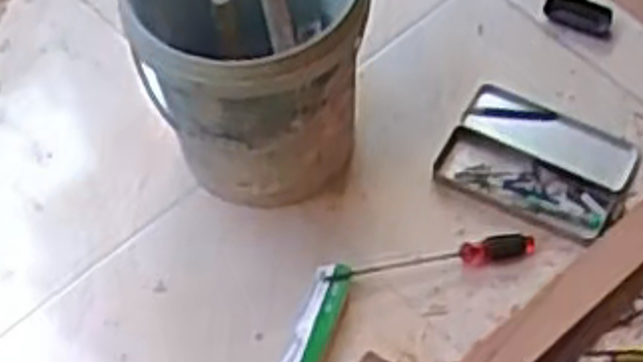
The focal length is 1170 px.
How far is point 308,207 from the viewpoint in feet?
5.538

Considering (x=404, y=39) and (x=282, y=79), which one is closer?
(x=282, y=79)

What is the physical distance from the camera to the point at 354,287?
160.6 cm

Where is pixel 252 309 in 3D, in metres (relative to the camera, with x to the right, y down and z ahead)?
(-0.094, 0.175, 1.628)

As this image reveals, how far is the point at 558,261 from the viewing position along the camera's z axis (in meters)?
1.653

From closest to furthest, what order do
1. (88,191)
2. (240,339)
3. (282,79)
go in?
(282,79) → (240,339) → (88,191)

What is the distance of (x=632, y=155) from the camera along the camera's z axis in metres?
1.705

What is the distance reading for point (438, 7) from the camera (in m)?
1.862

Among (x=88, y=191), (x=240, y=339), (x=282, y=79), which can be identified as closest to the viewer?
(x=282, y=79)

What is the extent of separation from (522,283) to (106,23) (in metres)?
0.800

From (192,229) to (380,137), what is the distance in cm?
30.6

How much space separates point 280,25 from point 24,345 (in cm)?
57.1

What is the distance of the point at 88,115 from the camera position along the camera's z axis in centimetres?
185.8

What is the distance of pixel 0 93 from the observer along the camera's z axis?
1842 millimetres

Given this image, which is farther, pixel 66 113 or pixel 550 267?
pixel 66 113

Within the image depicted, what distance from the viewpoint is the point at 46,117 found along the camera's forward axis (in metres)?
1.840

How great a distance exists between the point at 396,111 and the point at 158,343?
0.489m

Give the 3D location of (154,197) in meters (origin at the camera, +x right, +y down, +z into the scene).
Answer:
(-0.238, 0.022, 1.698)

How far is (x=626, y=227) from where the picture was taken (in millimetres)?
900

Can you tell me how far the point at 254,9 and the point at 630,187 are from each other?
0.606 meters

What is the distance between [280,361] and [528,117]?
0.550 meters

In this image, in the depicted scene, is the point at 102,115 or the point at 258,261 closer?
the point at 258,261

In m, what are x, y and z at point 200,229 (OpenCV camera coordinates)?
(-0.171, 0.068, 1.680)
